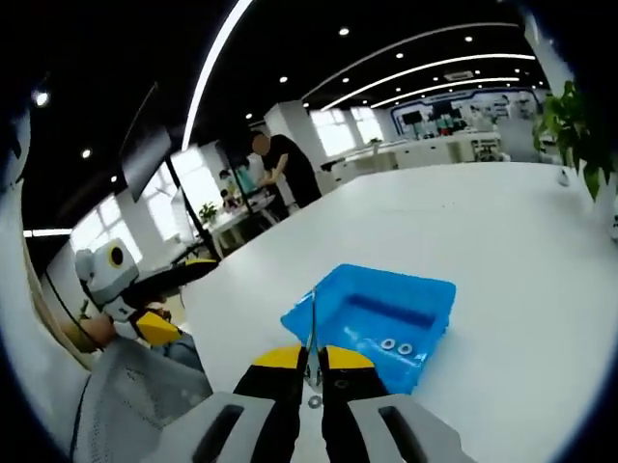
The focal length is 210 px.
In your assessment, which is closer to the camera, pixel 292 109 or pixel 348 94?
pixel 292 109

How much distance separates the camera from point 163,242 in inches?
135.92

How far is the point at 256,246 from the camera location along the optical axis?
2.395ft

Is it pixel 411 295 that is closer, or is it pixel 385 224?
pixel 411 295

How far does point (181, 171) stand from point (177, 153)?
0.432 m

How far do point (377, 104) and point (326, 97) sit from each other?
193.7 centimetres

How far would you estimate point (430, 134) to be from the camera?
13.632 ft

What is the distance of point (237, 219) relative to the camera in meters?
2.072

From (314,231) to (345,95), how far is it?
17.307 feet

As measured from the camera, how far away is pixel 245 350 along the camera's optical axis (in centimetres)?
27.4

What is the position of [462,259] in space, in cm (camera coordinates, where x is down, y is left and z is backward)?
(1.9, -23.2, -25.4)

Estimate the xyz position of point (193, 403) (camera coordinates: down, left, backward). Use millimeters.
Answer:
(208, 158, -177)

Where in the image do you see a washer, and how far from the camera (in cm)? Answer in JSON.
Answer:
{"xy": [314, 401], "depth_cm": 16.8}

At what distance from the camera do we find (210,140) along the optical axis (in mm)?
3764

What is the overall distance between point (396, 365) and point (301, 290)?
8.91 inches

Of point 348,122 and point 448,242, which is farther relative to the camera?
point 348,122

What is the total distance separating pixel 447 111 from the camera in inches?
123.81

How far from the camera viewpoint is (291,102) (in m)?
3.341
